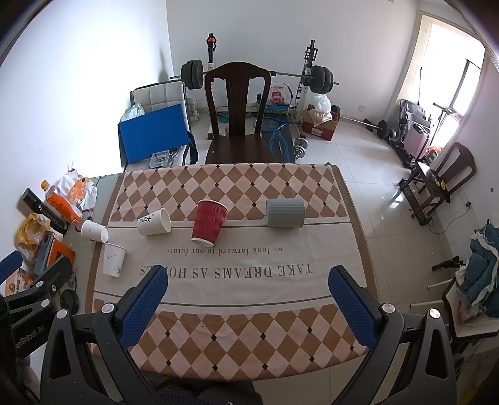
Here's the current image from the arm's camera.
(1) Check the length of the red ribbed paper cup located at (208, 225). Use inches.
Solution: 4.8 in
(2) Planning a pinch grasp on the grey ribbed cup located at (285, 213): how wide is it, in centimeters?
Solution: 10.6 cm
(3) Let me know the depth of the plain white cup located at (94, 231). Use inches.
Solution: 18.1 in
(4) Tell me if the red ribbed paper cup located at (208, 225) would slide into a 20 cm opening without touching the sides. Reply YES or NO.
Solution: YES
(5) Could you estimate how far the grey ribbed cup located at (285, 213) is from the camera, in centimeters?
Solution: 50.0 cm
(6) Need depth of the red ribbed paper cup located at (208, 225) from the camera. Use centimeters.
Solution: 48.1 cm
